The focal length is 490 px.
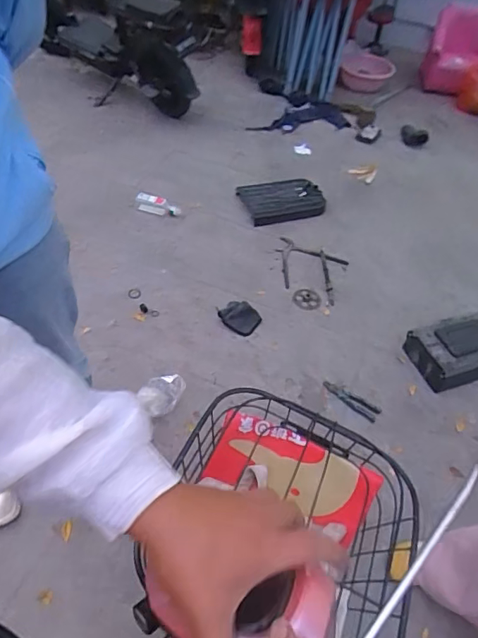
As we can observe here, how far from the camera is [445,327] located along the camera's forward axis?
1759 mm

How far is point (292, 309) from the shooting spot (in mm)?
1894

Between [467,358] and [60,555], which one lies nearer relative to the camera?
[60,555]

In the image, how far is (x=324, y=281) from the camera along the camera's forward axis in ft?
6.58

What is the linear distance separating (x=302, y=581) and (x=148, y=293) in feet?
5.32

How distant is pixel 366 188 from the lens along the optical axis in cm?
276.0

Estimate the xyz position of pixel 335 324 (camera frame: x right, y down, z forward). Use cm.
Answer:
(35.7, 2.0, 180.9)

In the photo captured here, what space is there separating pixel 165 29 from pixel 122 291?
1.48 metres

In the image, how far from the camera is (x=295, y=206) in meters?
2.33

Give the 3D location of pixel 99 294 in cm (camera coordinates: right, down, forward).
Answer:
(-51.2, -8.9, 178.2)

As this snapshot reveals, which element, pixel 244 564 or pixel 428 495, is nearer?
pixel 244 564

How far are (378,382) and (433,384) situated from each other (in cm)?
21.5

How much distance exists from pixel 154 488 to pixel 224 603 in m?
0.09

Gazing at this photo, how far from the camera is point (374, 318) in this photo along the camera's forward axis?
1.86m

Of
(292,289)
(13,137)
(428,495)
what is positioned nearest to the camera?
(13,137)

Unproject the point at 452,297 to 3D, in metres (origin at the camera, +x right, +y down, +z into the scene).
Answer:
(0.875, -0.088, 1.991)

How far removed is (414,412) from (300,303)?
0.58 meters

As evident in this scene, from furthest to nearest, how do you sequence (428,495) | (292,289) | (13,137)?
(292,289) > (428,495) > (13,137)

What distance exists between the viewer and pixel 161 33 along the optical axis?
8.114 ft

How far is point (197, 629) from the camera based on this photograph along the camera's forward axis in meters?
0.31

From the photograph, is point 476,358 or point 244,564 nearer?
point 244,564

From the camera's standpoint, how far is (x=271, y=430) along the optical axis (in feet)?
2.48

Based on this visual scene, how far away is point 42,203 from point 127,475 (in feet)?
1.80
